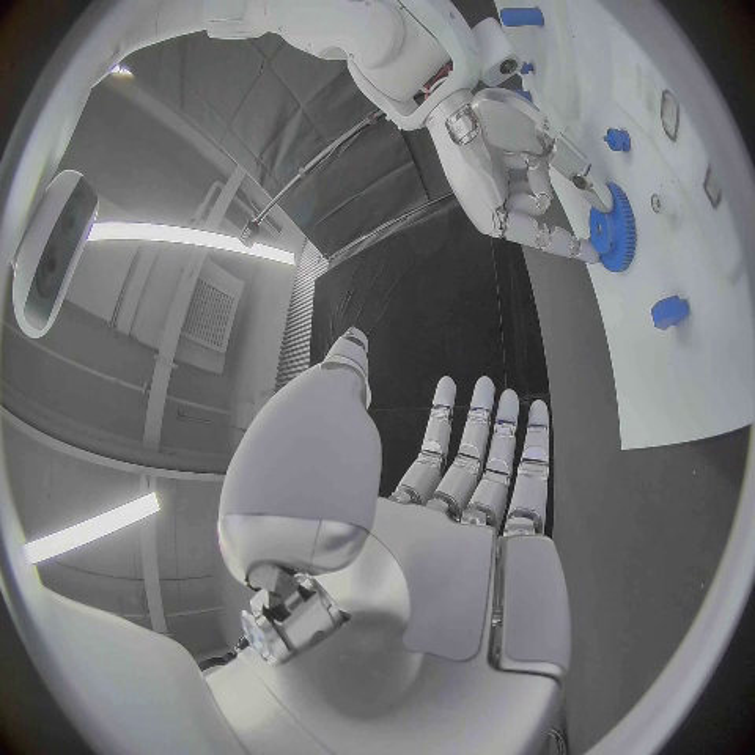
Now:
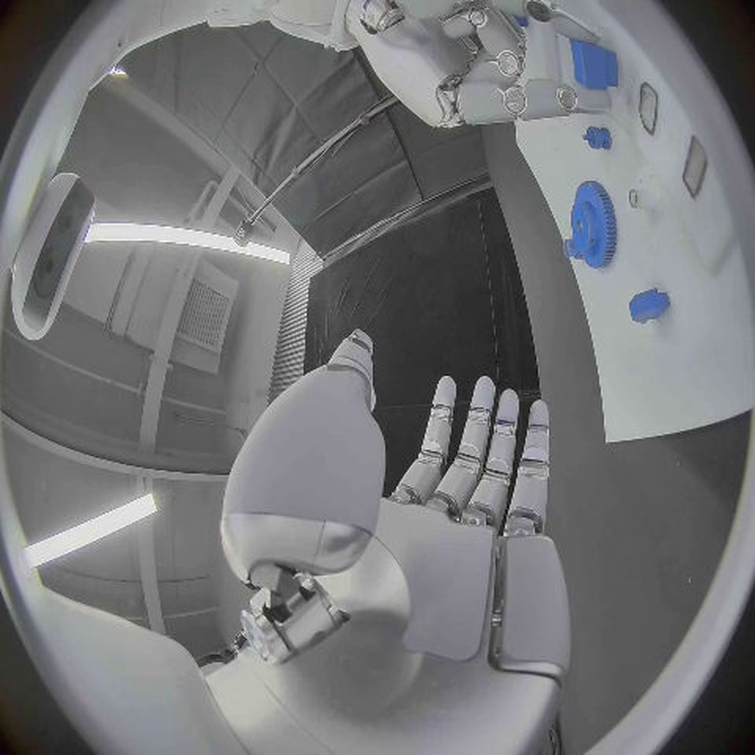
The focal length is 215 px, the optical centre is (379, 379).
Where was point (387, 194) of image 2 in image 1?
[393, 195]
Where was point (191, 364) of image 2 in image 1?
[195, 363]
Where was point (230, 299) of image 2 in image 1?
[235, 299]
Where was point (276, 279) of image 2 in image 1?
[281, 279]
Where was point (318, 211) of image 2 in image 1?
[324, 212]
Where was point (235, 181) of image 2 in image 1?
[240, 182]
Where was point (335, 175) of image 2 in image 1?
[341, 176]
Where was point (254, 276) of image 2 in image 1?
[258, 276]
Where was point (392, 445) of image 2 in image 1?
[394, 447]
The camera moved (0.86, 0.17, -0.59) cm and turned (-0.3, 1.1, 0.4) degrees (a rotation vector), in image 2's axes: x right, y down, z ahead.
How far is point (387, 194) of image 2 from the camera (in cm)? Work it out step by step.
Same point in image 1: (393, 195)
Lens distortion: too large to triangulate
Estimated depth ≈ 108.3 cm
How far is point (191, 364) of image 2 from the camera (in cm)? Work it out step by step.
Same point in image 1: (195, 363)
Lens distortion: too large to triangulate
Estimated depth ≈ 148.9 cm
